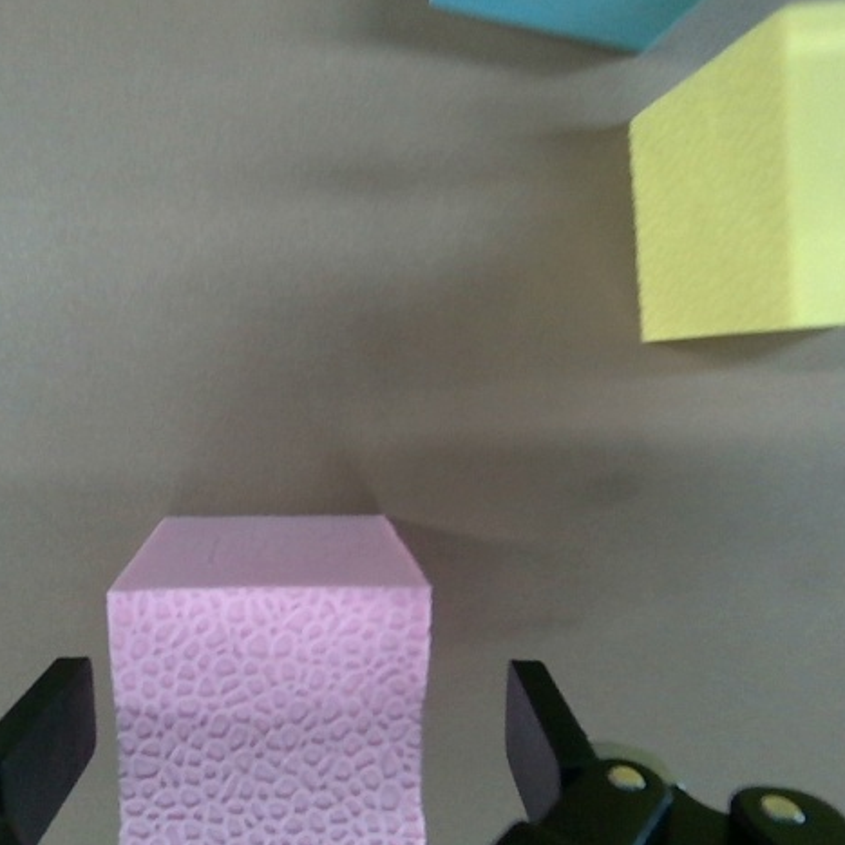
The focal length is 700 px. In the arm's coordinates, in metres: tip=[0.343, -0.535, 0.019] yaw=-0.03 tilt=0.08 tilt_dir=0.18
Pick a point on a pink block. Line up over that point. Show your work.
Pink block: pixel (268, 692)
Going straight down, the gripper lands at: (300, 699)
Error right in the image: about -0.007 m
Error up in the image: about 0.019 m
Image right, in the arm's axes = (cos(yaw), sin(yaw)) = (cos(-0.03), sin(-0.03)) = (1.000, -0.030)
Image up, in the arm's axes = (-sin(yaw), cos(yaw)) = (0.030, 1.000)
Move = error right * image right + error up * image up = -0.007 * (1.000, -0.030) + 0.019 * (0.030, 1.000) = (-0.006, 0.019) m
Target = tip + move = (0.343, -0.535) + (-0.006, 0.019) = (0.337, -0.516) m
Distance to move = sqrt((-0.006)^2 + 0.019^2) = 0.01992 m
Lined up before the move (within 0.02 m)? 0.01992 < 0.02, so yes
